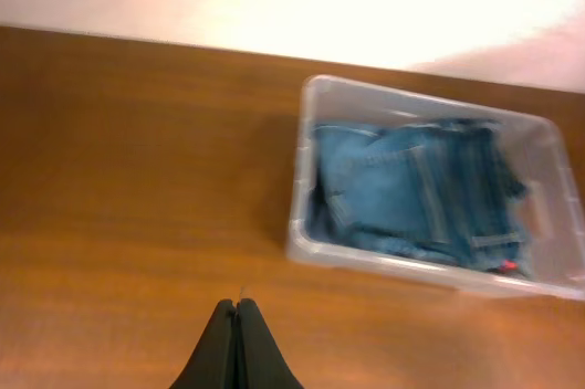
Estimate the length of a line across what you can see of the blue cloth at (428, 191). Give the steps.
True span ≈ 28.7 cm
Edges: (317, 184), (519, 197)
Apparent span = √((519 − 317)² + (197 − 184)²) = 202 px
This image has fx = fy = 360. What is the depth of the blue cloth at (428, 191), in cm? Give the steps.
Distance = focal length × true span ÷ apparent span = 360 × 28.7 ÷ 202 = 51.1 cm
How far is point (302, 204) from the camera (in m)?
0.468
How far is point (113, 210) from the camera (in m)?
0.568
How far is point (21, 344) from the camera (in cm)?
47.5
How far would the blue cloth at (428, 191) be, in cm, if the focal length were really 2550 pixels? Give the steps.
Distance = focal length × true span ÷ apparent span = 2550 × 28.7 ÷ 202 = 362.3 cm
